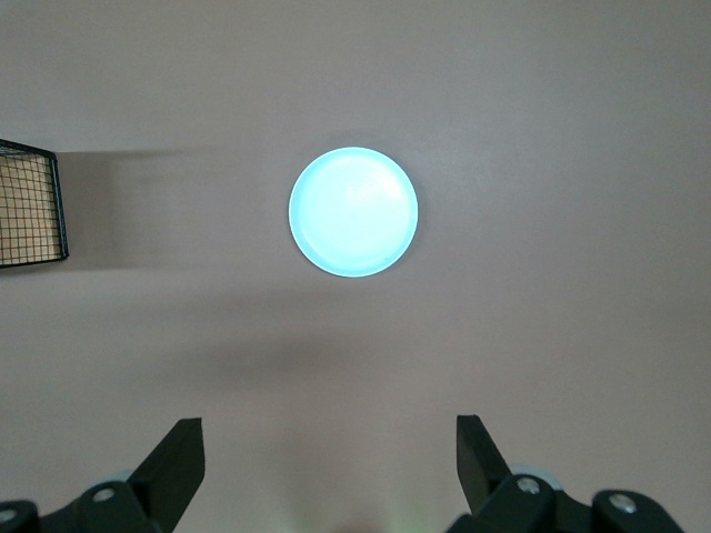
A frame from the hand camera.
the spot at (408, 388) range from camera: 0.662 m.
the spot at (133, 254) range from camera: 0.642 m.
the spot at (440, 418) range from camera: 0.668 m.
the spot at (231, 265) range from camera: 0.643 m.
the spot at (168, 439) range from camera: 0.133 m.
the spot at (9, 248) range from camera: 0.616 m.
